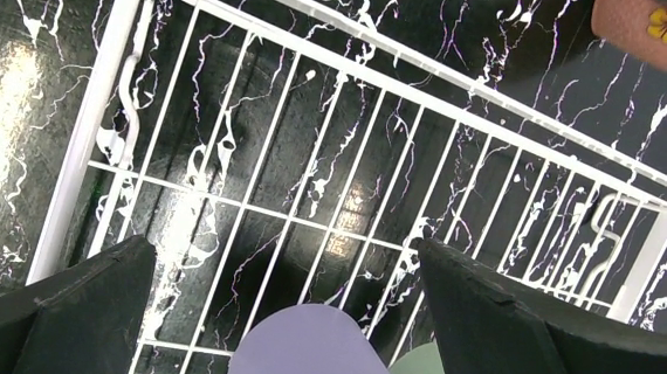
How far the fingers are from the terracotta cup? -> 0.296 meters.
